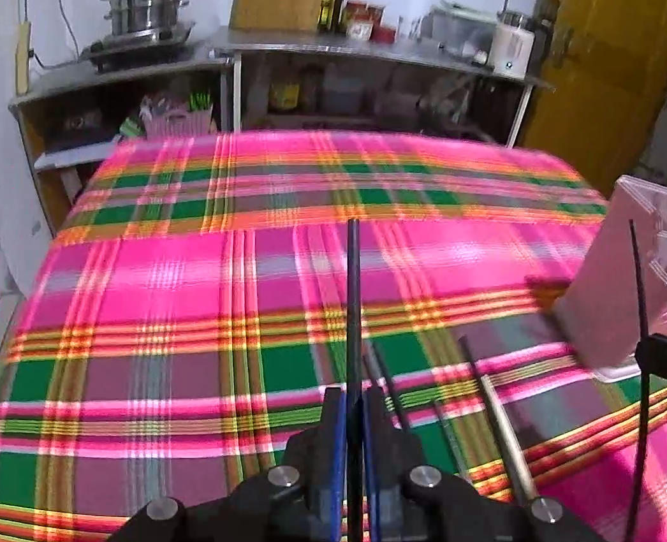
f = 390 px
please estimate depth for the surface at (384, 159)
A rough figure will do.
Looks like 51 centimetres.
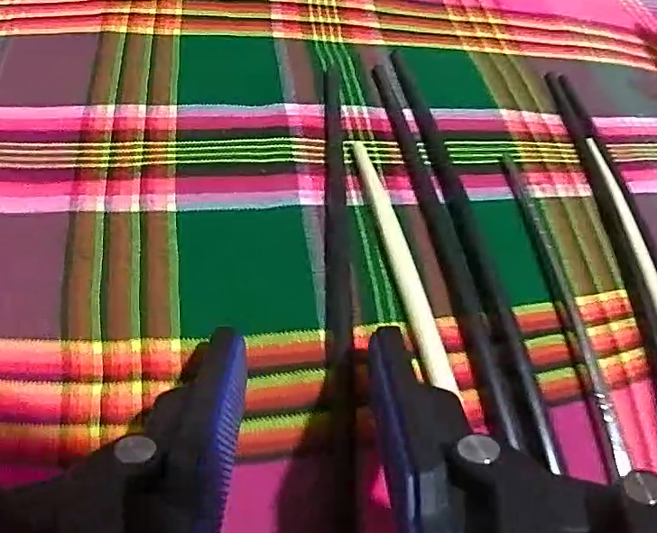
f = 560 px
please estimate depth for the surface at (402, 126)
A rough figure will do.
Looks like 18 centimetres.
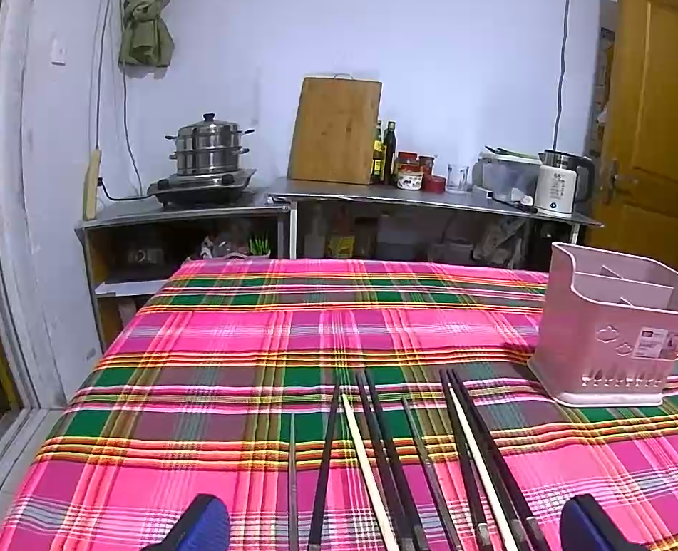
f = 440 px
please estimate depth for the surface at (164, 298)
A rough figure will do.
Looks like 60 centimetres.
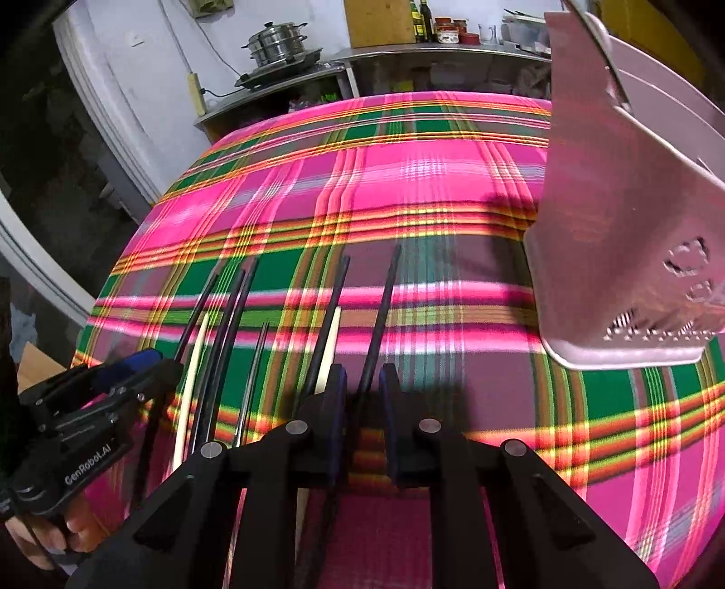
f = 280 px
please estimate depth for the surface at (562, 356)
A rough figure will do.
Looks like 11 centimetres.
